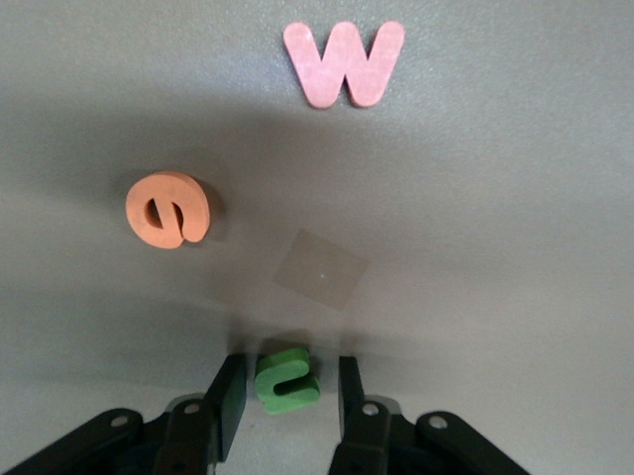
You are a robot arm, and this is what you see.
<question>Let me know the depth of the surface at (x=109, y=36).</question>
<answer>4.6 in</answer>
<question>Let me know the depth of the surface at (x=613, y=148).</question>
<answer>5.4 in</answer>
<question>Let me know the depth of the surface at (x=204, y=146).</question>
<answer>5.0 in</answer>
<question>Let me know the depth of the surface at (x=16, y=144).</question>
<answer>4.9 in</answer>
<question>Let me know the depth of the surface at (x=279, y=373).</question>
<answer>5.9 in</answer>
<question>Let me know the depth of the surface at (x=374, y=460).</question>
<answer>3.5 in</answer>
